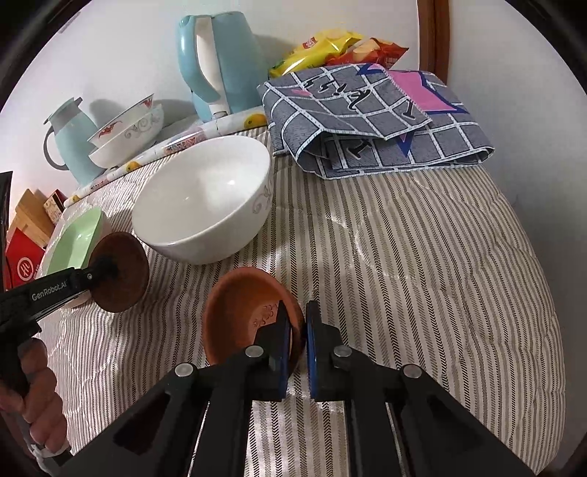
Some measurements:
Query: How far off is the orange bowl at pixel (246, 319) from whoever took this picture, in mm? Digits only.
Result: 131
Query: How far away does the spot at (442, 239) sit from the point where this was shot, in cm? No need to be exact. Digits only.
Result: 16
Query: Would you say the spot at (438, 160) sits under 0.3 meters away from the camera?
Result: yes
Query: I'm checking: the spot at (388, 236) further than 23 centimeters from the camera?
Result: no
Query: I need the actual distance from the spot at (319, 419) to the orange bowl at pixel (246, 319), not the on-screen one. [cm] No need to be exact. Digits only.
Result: 8
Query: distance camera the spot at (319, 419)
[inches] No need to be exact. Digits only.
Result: 4
